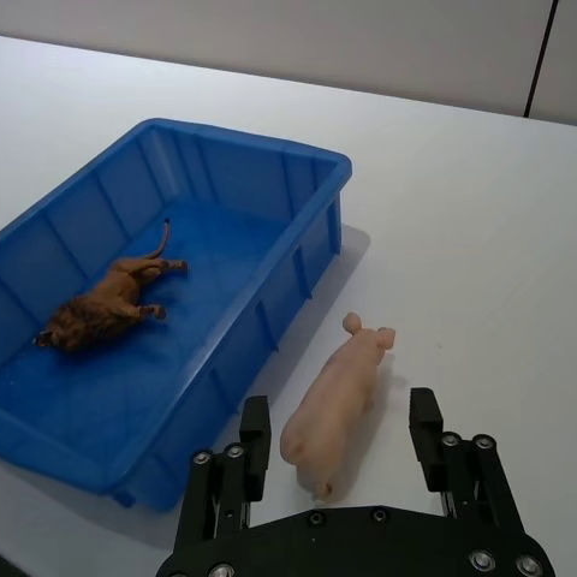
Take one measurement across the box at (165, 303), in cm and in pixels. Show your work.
Actual size: about 18.1 cm
Edge pixels: (23, 213), (263, 366)
Apparent size = sqrt((263 - 23)^2 + (366 - 213)^2) = 285 px
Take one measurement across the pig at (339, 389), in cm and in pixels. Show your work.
Actual size: about 8.4 cm
Edge pixels: (300, 477), (368, 327)
Apparent size = sqrt((368 - 300)^2 + (477 - 327)^2) = 165 px
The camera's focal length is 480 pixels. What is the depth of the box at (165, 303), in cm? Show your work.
Distance from the camera = focal length * actual size / apparent size = 480 * 18.1 / 285 = 30.5 cm
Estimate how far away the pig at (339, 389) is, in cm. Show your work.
Distance from the camera = focal length * actual size / apparent size = 480 * 8.4 / 165 = 24.4 cm
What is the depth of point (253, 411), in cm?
16.1
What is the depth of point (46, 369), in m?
0.304
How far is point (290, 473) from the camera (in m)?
0.253
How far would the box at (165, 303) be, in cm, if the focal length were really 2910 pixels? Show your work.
Distance from the camera = focal length * actual size / apparent size = 2910 * 18.1 / 285 = 184.8 cm
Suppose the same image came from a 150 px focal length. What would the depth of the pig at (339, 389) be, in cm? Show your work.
Distance from the camera = focal length * actual size / apparent size = 150 * 8.4 / 165 = 7.6 cm
